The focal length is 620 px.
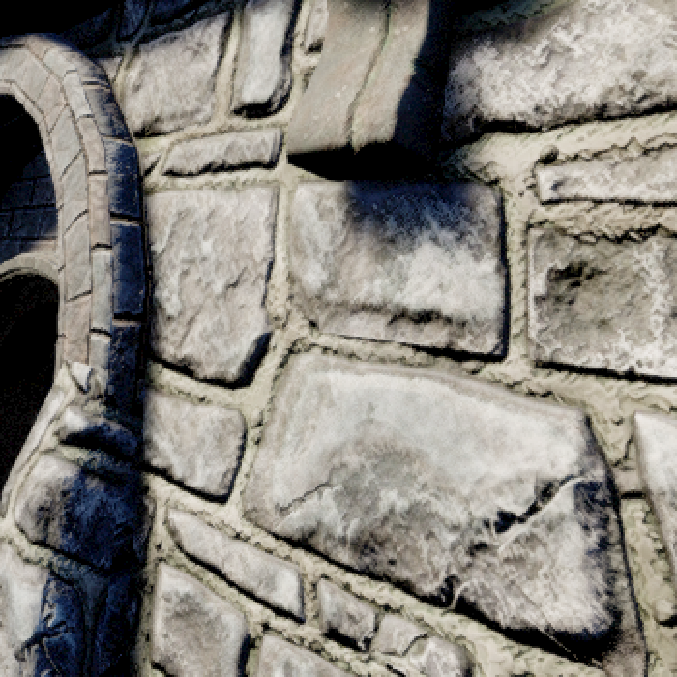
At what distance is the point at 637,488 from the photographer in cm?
101

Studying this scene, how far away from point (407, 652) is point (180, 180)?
1452mm

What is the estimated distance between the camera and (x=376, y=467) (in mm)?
1361

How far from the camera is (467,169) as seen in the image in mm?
1252

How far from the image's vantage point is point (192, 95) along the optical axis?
1970mm

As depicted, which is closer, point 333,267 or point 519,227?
point 519,227

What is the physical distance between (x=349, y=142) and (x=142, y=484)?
48.8 inches

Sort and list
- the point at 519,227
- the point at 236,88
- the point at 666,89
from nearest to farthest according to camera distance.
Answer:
the point at 666,89
the point at 519,227
the point at 236,88

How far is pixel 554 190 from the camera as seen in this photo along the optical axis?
112 centimetres

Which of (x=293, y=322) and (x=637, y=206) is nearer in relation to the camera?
(x=637, y=206)

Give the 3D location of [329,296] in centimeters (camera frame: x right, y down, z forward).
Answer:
(-2, -11, 149)

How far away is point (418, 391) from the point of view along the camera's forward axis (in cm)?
130

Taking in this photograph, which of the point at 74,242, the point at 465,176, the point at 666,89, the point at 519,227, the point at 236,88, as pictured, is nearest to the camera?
the point at 666,89

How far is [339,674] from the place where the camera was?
1391mm

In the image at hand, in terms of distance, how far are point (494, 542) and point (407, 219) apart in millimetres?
663

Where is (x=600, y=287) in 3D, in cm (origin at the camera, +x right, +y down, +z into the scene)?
(46, -9, 106)

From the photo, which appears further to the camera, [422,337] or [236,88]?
[236,88]

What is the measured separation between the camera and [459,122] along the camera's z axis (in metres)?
1.27

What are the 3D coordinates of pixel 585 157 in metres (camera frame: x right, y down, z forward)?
(0.45, -0.33, 1.09)

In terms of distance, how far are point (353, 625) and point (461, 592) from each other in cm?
28

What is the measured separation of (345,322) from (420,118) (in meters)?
0.49

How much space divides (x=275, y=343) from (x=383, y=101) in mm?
677

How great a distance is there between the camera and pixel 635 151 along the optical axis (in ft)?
3.37
